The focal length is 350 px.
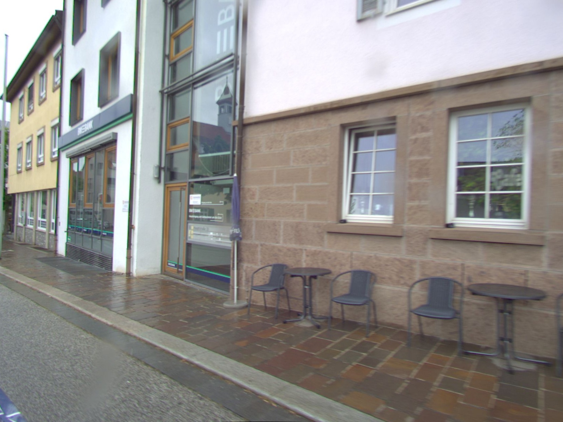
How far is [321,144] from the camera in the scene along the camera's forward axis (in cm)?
546

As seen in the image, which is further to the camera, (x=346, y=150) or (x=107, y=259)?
(x=107, y=259)

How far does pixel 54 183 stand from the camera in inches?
618

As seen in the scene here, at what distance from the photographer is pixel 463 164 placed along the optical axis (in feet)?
14.9

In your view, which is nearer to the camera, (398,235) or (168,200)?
(398,235)

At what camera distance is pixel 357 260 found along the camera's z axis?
5.03 metres

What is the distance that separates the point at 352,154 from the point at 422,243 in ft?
5.56

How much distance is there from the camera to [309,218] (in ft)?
18.2

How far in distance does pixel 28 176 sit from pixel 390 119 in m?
22.2

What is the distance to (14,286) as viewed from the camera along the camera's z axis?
294 inches

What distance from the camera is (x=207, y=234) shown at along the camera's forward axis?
24.0 feet

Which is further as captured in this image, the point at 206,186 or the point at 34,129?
the point at 34,129

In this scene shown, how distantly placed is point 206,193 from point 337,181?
552 cm

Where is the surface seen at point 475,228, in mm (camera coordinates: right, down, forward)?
(2316, 202, 4323)

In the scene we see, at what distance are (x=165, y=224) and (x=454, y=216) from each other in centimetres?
662

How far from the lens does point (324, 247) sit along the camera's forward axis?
17.5 feet

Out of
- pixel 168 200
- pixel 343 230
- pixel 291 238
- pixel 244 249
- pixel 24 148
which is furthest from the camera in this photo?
pixel 24 148

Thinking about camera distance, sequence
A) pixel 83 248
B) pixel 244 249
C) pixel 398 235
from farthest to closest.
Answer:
1. pixel 83 248
2. pixel 244 249
3. pixel 398 235

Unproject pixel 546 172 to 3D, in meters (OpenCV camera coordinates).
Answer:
(2.80, -0.40, 3.88)

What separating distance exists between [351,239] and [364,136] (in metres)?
1.52

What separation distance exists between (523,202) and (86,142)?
40.1ft

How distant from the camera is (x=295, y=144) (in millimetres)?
5709

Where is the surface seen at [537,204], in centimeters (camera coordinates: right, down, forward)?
(278, -7, 398)
